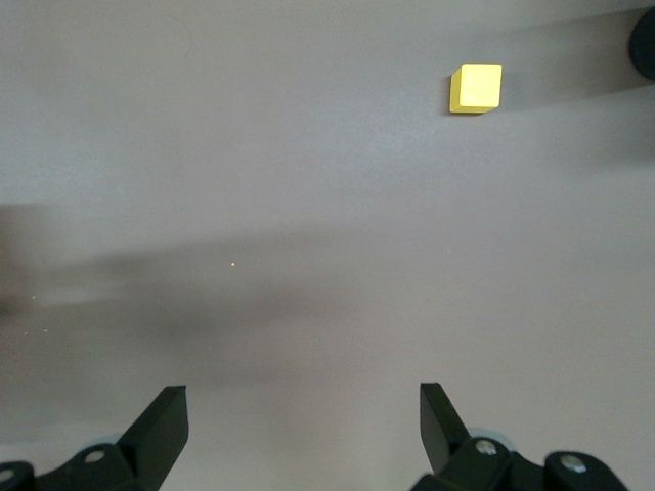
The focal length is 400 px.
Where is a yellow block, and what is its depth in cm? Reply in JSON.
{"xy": [475, 89], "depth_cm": 48.8}
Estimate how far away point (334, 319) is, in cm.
59.2
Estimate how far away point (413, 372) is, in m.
0.60
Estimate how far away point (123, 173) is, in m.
0.56
